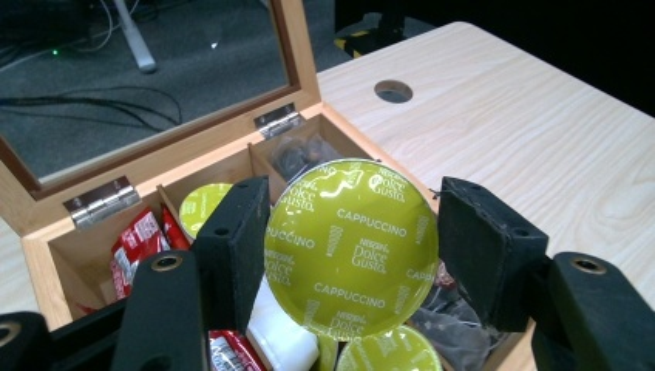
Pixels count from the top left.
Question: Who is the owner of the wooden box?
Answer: The photograph does not indicate who owns the box.

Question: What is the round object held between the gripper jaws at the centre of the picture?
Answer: A green Dolce Gusto cappuccino capsule

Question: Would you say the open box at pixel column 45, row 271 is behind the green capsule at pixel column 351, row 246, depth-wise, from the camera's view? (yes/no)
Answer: Yes

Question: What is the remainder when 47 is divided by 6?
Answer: 5

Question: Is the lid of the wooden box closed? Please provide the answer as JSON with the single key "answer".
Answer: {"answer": "no"}

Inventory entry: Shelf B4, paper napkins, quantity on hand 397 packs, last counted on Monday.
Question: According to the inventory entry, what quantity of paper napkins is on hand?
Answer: 397 packs

